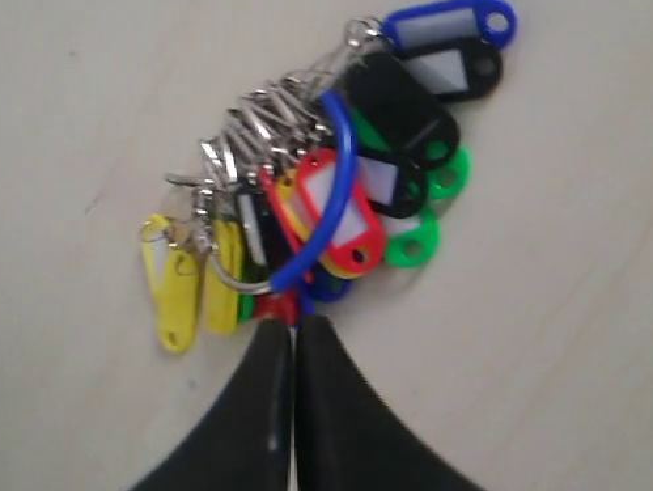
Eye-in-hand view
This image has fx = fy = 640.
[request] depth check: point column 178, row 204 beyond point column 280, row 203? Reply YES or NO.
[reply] YES
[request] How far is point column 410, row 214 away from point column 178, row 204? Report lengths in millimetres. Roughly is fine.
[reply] 133mm
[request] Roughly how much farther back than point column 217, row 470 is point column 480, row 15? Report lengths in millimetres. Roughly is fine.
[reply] 135mm
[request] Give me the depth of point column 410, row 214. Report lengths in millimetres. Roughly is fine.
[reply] 218mm
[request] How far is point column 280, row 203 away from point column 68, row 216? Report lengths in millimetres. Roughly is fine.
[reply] 182mm
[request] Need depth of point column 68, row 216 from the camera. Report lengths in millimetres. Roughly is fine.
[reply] 363mm
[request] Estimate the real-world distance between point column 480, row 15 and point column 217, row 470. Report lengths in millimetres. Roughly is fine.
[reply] 178mm
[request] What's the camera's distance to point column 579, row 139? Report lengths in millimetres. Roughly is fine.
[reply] 198mm
